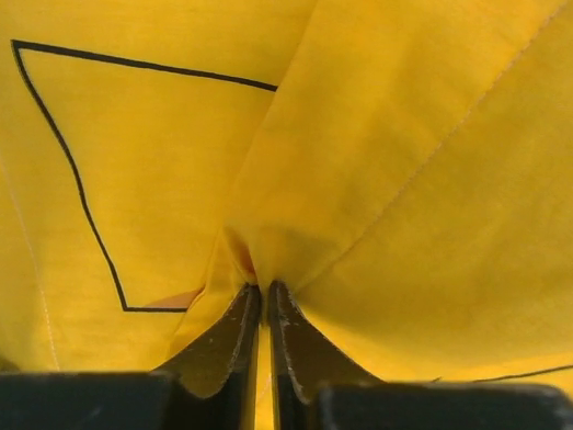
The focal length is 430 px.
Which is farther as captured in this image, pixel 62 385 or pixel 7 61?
pixel 7 61

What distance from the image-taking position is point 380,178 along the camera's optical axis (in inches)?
4.91

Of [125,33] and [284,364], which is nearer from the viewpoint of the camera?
[284,364]

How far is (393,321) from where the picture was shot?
0.146 metres

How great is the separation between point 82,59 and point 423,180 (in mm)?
98

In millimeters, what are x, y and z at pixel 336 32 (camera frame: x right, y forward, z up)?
(12, 108, 45)

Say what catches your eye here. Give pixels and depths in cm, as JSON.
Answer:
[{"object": "mat", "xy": [386, 181], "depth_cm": 12.5}]

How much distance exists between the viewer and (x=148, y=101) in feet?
0.385

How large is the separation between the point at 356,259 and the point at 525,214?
51 millimetres

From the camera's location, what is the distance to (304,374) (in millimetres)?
73

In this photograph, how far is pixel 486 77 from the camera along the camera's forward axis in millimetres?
111

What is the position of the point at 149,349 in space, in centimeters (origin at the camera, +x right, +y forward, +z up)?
(-5.3, 16.3, -5.2)

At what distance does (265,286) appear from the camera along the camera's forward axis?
140mm

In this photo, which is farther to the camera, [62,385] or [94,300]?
[94,300]

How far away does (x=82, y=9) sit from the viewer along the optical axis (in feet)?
0.346

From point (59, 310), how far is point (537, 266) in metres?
0.164

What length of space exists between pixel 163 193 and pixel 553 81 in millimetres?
110

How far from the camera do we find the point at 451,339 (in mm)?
147
